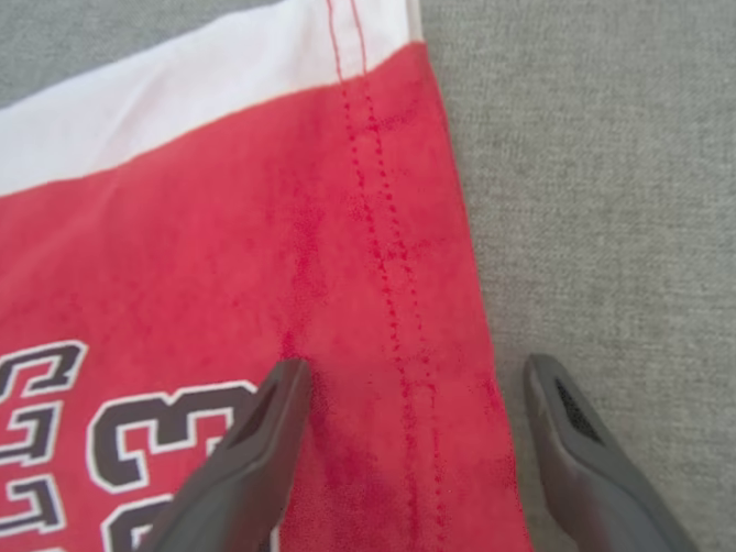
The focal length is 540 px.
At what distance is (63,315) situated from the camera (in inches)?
4.68

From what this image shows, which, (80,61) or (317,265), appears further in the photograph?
(80,61)

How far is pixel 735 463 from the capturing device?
0.265ft

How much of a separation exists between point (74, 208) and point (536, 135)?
0.104m

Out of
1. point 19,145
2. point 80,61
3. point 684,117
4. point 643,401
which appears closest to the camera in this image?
point 643,401

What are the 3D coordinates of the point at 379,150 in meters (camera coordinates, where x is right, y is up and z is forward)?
(0.003, 0.026, 0.119)

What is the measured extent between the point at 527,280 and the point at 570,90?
1.82 inches

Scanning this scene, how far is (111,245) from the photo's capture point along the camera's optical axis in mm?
123

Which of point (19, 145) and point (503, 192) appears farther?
point (19, 145)

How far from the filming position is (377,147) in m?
0.120

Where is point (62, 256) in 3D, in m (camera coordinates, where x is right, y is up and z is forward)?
(-0.065, 0.004, 0.125)

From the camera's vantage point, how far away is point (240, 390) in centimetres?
10.6

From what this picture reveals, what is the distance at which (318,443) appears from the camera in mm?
101

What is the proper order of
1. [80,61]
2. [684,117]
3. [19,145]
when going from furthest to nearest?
1. [80,61]
2. [19,145]
3. [684,117]

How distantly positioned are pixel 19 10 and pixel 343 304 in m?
0.163

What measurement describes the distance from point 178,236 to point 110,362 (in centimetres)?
2.9

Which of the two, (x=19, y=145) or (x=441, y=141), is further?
(x=19, y=145)

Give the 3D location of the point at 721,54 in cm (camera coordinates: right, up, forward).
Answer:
(7.6, 4.8, 11.4)

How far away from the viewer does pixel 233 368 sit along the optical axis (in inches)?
4.27

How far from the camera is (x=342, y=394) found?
0.339ft

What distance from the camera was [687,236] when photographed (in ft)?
0.325

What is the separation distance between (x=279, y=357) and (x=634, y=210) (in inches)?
3.01

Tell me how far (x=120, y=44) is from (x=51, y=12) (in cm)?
3.8
